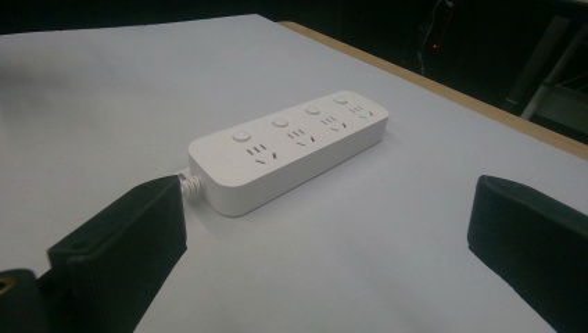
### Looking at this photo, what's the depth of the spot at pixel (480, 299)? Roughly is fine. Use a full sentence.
The camera sees the spot at pixel (480, 299) at a depth of 20 centimeters.

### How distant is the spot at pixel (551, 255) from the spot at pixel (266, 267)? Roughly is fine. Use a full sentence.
A string stretched from the spot at pixel (266, 267) to the spot at pixel (551, 255) would measure 16 centimeters.

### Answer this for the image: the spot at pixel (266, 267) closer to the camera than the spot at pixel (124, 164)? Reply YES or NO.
YES

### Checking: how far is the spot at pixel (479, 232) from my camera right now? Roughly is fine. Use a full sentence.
The spot at pixel (479, 232) sits 8 centimeters from the camera.

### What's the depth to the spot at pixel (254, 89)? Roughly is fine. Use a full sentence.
The image puts the spot at pixel (254, 89) at a depth of 39 centimeters.

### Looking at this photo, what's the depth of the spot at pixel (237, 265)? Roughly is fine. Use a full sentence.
The distance from the camera to the spot at pixel (237, 265) is 20 centimeters.

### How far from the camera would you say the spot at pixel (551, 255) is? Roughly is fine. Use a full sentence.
From where the picture was taken, the spot at pixel (551, 255) is about 7 centimeters away.

